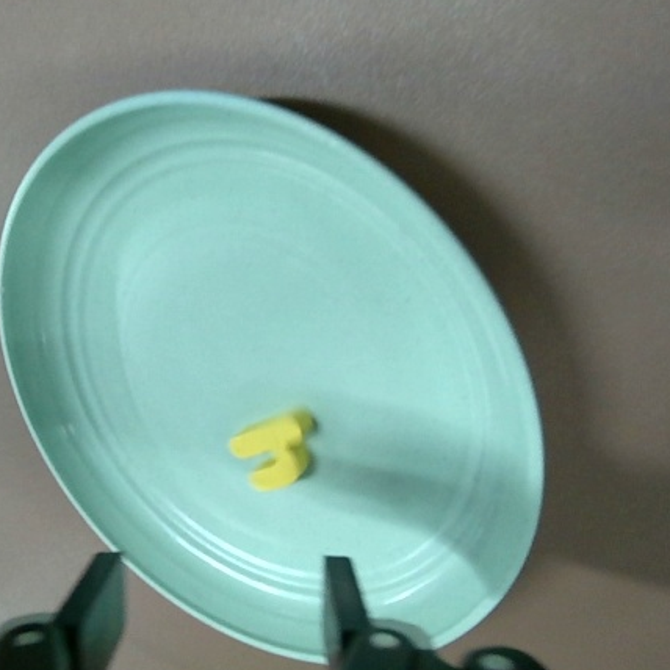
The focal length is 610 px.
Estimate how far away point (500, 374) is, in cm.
15.1
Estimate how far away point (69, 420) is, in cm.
25.8
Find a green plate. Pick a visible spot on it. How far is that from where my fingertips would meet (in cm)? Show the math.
Where the fingertips would meet: pixel (222, 603), depth ≈ 16.4 cm
Green plate: pixel (224, 274), depth ≈ 19.9 cm
Ahead = object depth - fingertip depth = 19.9 - 16.4 = 3.5 cm
Right of the fingertips ≈ -0.1 cm
Down from the fingertips ≈ -9.5 cm
Straight-line distance = sqrt(ahead^2 + right^2 + down^2) = sqrt(3.5^2 + (-0.1)^2 + (-9.5)^2) = 10.1 cm
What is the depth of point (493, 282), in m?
0.159
